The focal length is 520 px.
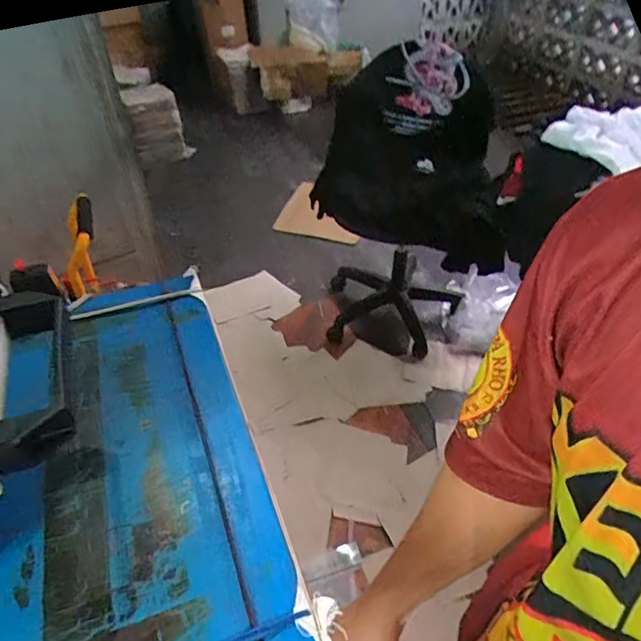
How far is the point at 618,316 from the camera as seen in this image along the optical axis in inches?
9.97

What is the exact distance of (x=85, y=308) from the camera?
0.51 m

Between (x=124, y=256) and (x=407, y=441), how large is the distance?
3.335ft

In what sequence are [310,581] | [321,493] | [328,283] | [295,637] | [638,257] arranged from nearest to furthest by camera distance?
[638,257] < [295,637] < [310,581] < [321,493] < [328,283]

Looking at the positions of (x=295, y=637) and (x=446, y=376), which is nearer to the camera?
(x=295, y=637)

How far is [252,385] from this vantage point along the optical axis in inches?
64.81

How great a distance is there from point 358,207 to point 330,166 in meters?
0.18

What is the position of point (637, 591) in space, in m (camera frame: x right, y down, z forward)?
(0.152, 0.130, 0.247)

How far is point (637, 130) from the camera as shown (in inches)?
47.12

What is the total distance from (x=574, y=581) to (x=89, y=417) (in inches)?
14.05

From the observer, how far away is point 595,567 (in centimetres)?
26.4

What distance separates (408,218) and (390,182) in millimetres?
154

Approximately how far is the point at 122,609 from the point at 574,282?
1.083 feet

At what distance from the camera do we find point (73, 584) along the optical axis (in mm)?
329

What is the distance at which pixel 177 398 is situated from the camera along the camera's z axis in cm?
44.5

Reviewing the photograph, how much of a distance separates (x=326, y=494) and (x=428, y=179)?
3.504ft

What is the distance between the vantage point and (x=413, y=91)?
66.30 inches

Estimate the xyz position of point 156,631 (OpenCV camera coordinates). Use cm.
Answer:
(-9.9, 18.7, 31.0)

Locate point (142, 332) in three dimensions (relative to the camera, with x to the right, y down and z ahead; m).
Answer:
(-0.170, 0.011, 0.491)

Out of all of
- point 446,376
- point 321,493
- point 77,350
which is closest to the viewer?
point 77,350

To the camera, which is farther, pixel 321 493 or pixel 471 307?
pixel 471 307

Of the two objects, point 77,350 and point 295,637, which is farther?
point 77,350

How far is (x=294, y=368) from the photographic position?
68.24 inches
